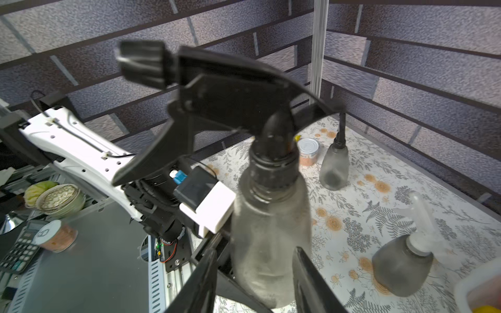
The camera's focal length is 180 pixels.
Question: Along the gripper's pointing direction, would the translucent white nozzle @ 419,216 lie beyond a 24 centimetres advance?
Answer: No.

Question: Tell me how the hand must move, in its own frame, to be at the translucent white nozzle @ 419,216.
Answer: It's 261 millimetres right, 112 millimetres down and 147 millimetres forward in the gripper's frame.

